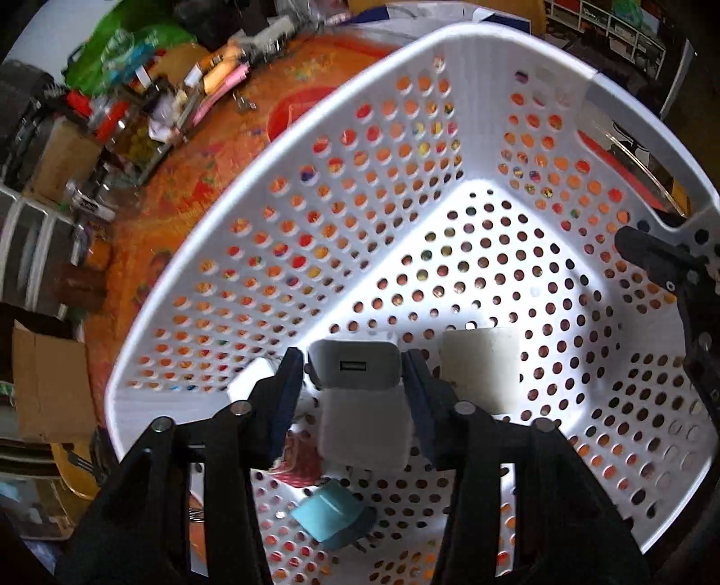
Does the teal plug at (330, 513) fall at a range of less than 30 centimetres from the camera?
Answer:
yes
Distance of the teal plug at (330, 513) relative to the white USB charger at (356, 369) (centimetres)? No need to be exact.
Answer:
11 centimetres
depth from camera for the spot at (436, 57)
Use centimetres. No need to be exact.
Answer:
9 centimetres
Of the white perforated plastic basket at (314, 135) and the white USB charger at (356, 369), which lies nearer to the camera?
Answer:
the white perforated plastic basket
Camera-to-spot at (566, 176) range (centimetres)? No need to be exact.
Answer:
11 centimetres
What's the distance to the spot at (283, 155) from the camera position (centimetres)? No need to be exact.
Answer:
10 centimetres
Is the distance from the camera to the spot at (271, 177) smaller than the distance from the camera to the spot at (456, 151)?
Answer:
yes
